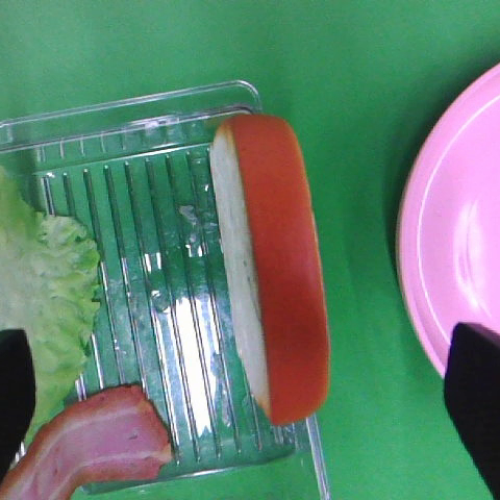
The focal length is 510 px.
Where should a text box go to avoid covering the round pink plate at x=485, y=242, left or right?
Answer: left
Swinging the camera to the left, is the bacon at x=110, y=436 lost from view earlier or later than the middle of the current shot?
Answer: later
